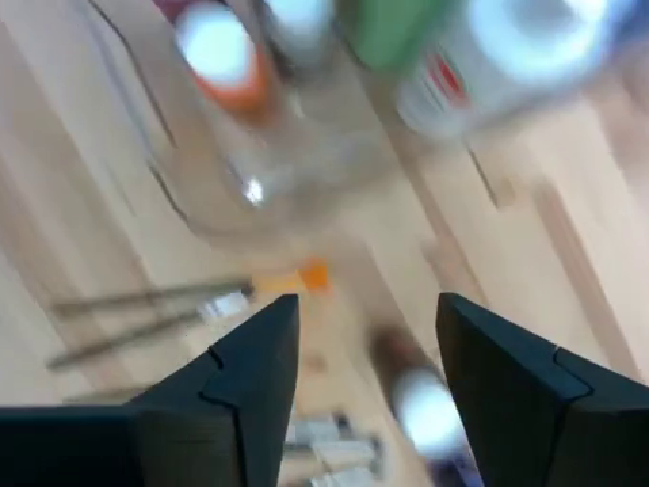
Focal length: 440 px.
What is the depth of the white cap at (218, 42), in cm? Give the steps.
True size: about 2.7 cm
Edges: (188, 63), (243, 26)
Size in the image = sqrt((243 - 188)^2 + (63 - 26)^2) = 66 px
Distance = focal length * true size / size in the image = 440 * 2.7 / 66 = 18.0 cm
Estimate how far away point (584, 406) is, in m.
0.058
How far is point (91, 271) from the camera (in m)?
0.281
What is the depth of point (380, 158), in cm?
28.5
